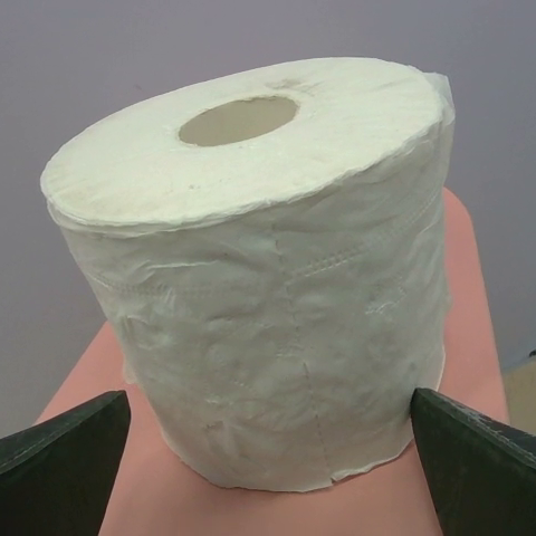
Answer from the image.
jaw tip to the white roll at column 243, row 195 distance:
7.5 cm
